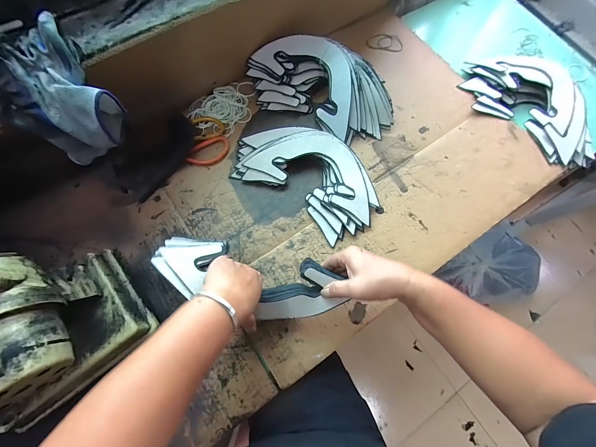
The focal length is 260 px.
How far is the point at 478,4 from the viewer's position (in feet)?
2.295

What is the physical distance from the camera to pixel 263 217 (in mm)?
495

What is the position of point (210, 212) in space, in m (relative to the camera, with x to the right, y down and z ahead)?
(-0.164, -0.022, 0.496)

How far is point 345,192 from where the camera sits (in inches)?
18.90

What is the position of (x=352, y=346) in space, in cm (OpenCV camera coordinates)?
(22.9, 51.1, 109.8)

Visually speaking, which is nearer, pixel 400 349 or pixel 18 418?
pixel 18 418

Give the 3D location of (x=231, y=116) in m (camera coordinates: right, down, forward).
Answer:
(-0.139, -0.224, 0.550)

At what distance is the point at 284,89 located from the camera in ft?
1.758

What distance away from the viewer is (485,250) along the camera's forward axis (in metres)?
1.068

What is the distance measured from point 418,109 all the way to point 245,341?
583 mm

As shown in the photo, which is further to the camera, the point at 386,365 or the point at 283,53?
the point at 386,365

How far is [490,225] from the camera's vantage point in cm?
48.7

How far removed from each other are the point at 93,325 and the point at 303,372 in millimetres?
320

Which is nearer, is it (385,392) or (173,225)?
(173,225)

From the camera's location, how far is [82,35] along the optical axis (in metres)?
0.416

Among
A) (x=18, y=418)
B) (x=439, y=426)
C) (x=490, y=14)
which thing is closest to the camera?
(x=18, y=418)

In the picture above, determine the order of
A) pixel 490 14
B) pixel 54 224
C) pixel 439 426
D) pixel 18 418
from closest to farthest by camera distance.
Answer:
pixel 18 418 < pixel 54 224 < pixel 490 14 < pixel 439 426

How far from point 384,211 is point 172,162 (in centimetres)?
42.3

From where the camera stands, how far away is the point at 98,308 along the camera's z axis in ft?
1.283

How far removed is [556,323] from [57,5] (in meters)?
1.872

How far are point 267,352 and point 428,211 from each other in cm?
38.1

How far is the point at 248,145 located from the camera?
1.721 feet

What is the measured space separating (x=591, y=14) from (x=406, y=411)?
147.3cm
